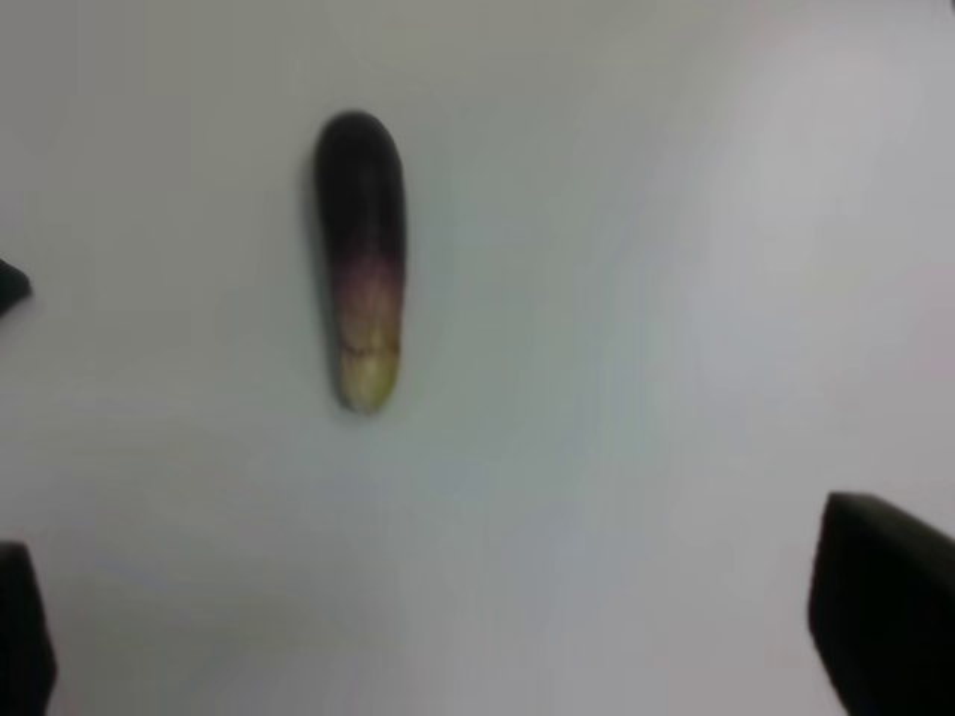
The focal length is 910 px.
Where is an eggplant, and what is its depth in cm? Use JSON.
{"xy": [360, 178], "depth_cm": 39.4}
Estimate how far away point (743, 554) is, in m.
0.376
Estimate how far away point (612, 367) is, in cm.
41.1
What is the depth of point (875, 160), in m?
0.463
